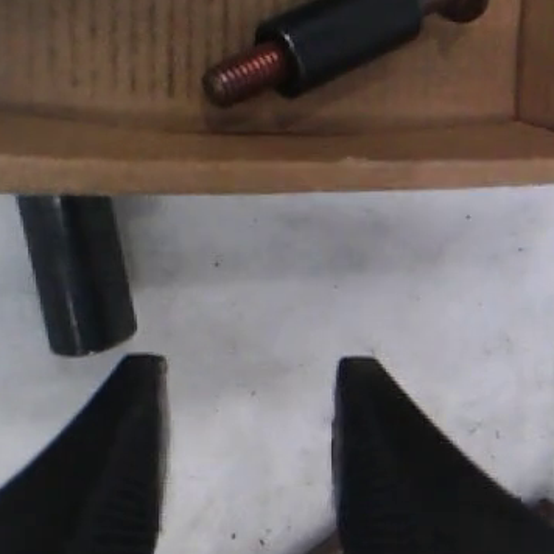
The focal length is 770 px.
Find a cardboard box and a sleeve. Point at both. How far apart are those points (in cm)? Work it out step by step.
Cardboard box: at (266, 157), depth ≈ 13.7 cm
Sleeve: at (75, 276), depth ≈ 14.8 cm
Difference in the image plane ≈ 4.3 cm
Depth difference = 14.8 - 13.7 = 1.1 cm
Distance = sqrt(difference in the image plane^2 + depth difference^2) = sqrt(4.3^2 + 1.1^2) = 4.4 cm
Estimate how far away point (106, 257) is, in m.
0.152
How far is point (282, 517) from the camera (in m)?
0.189
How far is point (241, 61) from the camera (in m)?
0.160
